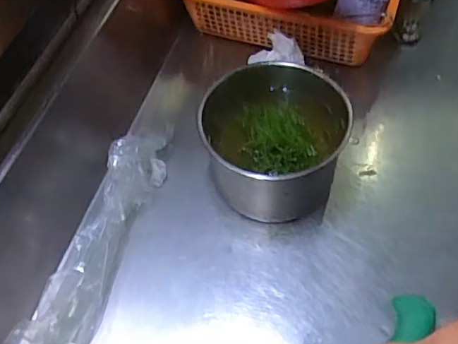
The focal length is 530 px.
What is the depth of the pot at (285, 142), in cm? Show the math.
Opposite edges: (274, 61), (274, 223)
True size ≈ 17.4 cm
Apparent size = 223 − 61 = 162 px
Distance = focal length × true size ÷ apparent size = 530 × 17.4 ÷ 162 = 56.9 cm
